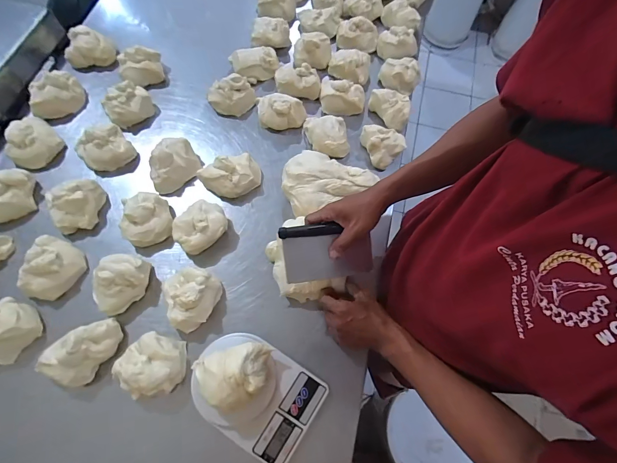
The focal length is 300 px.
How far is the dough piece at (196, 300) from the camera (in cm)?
55.1
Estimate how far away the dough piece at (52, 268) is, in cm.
56.1
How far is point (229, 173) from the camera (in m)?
0.614
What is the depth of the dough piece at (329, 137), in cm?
69.3
